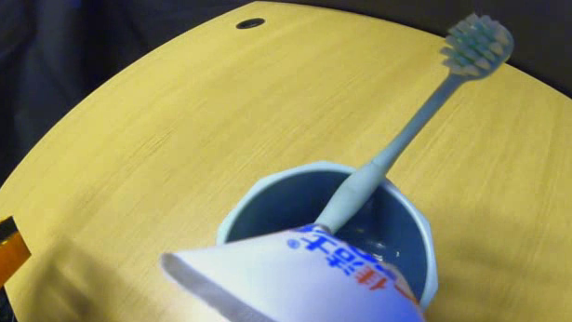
1. Find the distance between the surface at x=423, y=194 and the camera. Tell me briefly.
About 0.210m.
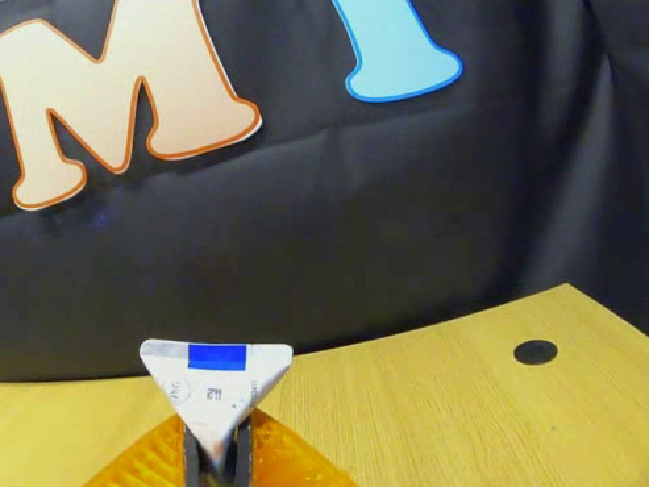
2. Find the distance between the surface at x=337, y=63 and the camera. Tell me briefly.
About 0.536m.
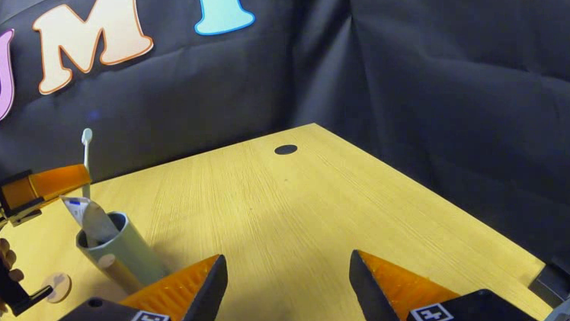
3. Find the distance between the surface at x=309, y=266 and the camera. Tell me briefly.
About 0.243m.
